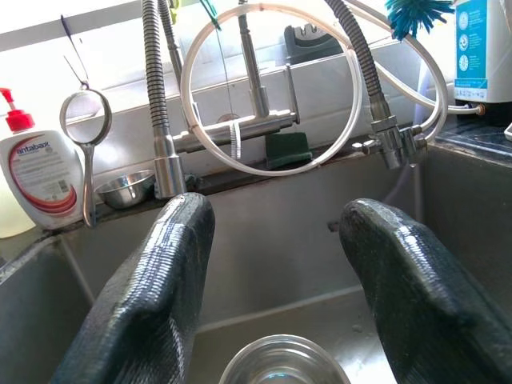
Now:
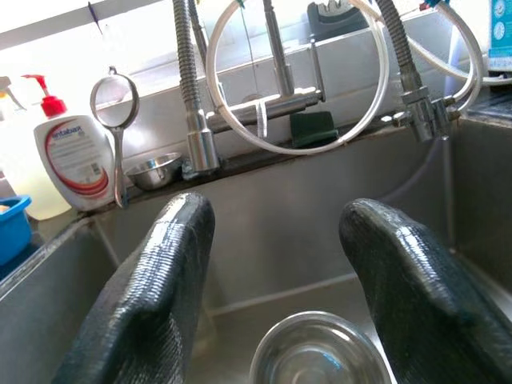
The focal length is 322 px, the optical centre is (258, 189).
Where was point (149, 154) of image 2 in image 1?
[121, 171]
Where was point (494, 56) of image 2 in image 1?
[460, 86]
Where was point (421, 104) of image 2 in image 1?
[389, 132]
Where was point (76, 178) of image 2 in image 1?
[41, 196]
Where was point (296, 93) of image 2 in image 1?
[271, 114]
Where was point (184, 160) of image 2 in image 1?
[157, 178]
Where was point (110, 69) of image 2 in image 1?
[82, 84]
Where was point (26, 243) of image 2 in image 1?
out of view
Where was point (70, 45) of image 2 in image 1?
[40, 58]
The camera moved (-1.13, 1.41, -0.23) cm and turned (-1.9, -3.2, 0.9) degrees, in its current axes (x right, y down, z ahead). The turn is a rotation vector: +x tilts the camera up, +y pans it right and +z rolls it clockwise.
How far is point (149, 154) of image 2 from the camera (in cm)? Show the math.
Same point in image 1: (121, 171)
Lens distortion: small
With the camera's turn undone = (121, 171) rotated by (1.9, 3.2, -0.9) degrees = (141, 163)
Shift in y = 163 - 154 = 9 px, too small to triangulate
Depth by eye ~ 49.2 cm
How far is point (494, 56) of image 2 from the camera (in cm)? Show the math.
Same point in image 1: (460, 86)
Lens distortion: small
With the camera's turn undone = (460, 86) rotated by (1.9, 3.2, -0.9) degrees = (487, 66)
Shift in y = 66 - 56 = 10 px
Pixels from centre = 66 - 189 = -123 px
Depth = (focal length * move down - pixels from centre * move ahead) / shift = (322 * 1.41 - (-123) * (-0.23)) / 10 = (454.02 - 28.29) / 10 = 425.73 / 10 = 42.6 cm
